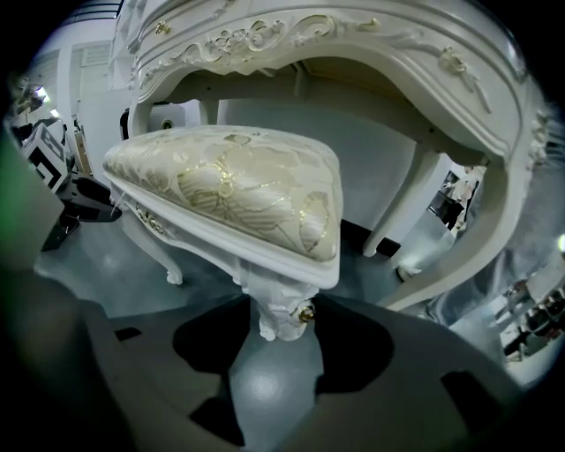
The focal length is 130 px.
### Find the distance between the point at (x=395, y=198) and the camera.
417 mm

### Find the distance between the point at (x=364, y=216) and the camera.
569 mm

### Find the distance between the point at (x=389, y=199) and the camera.
480 mm

### Find the distance between the point at (x=221, y=120) and the camera.
543 mm

### Find the distance between the point at (x=198, y=116) and the camera.
492 mm

### Find the distance between the point at (x=227, y=112) and the camera.
508 mm

### Estimate depth: the point at (x=324, y=112).
386 mm

